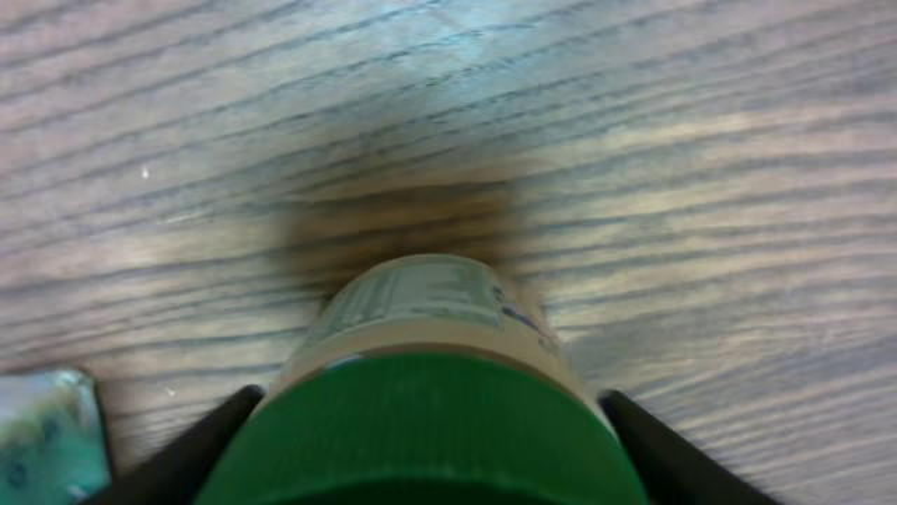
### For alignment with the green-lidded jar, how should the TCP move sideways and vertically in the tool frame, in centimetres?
0.2 centimeters to the left / 2.6 centimeters up

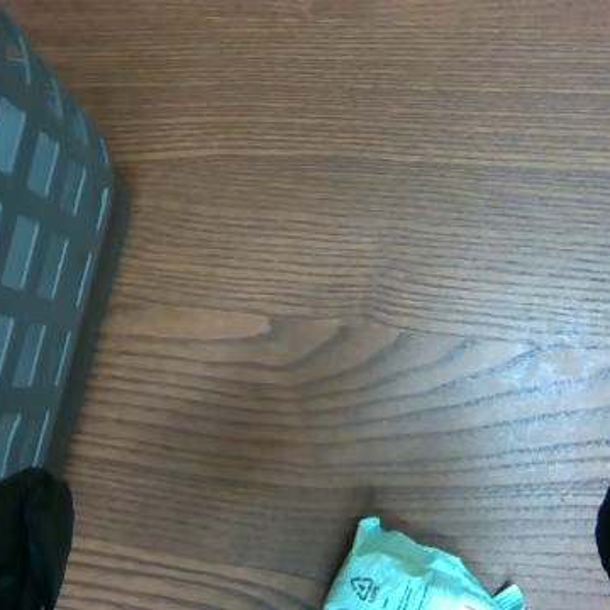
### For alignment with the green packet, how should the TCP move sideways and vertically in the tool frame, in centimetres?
3.0 centimeters to the right / 13.3 centimeters down

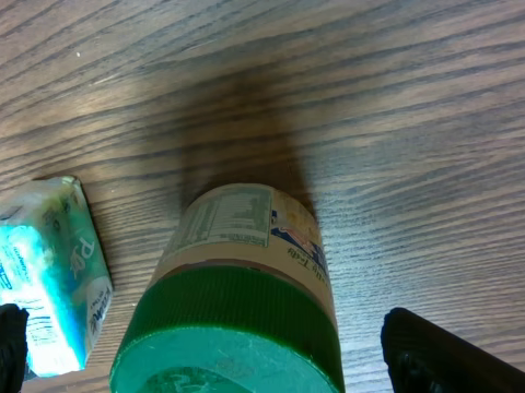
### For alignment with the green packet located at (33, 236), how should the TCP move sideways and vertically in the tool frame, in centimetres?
6.6 centimeters to the left / 0.3 centimeters up

